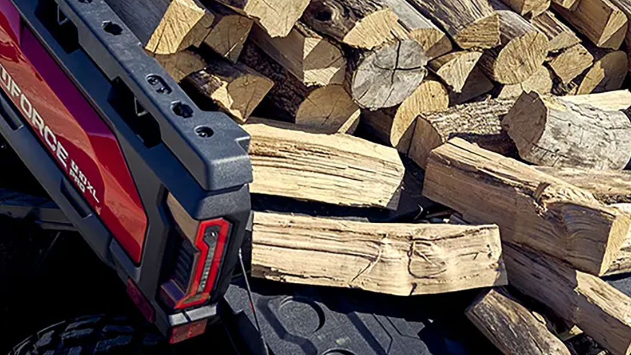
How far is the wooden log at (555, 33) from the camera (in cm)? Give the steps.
Edge pixels: (544, 12), (566, 50)
Actual size ≈ 17.2 cm
Apparent size = sqrt((566 - 544)^2 + (50 - 12)^2) = 44 px
Focal length ≈ 900 px
Depth = focal length * actual size / apparent size = 900 * 17.2 / 44 = 351.8 cm
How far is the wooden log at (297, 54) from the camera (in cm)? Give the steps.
Edge pixels: (254, 27), (344, 80)
Actual size ≈ 33.0 cm
Apparent size = sqrt((344 - 254)^2 + (80 - 27)^2) = 104 px
Depth = focal length * actual size / apparent size = 900 * 33.0 / 104 = 285.6 cm
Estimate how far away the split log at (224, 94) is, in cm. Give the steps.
Edge pixels: (188, 75), (247, 119)
Actual size ≈ 23.3 cm
Apparent size = sqrt((247 - 188)^2 + (119 - 75)^2) = 74 px
Depth = focal length * actual size / apparent size = 900 * 23.3 / 74 = 283.4 cm
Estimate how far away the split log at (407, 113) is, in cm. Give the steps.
Edge pixels: (435, 78), (375, 140)
Actual size ≈ 30.2 cm
Apparent size = sqrt((435 - 375)^2 + (140 - 78)^2) = 86 px
Depth = focal length * actual size / apparent size = 900 * 30.2 / 86 = 316.0 cm
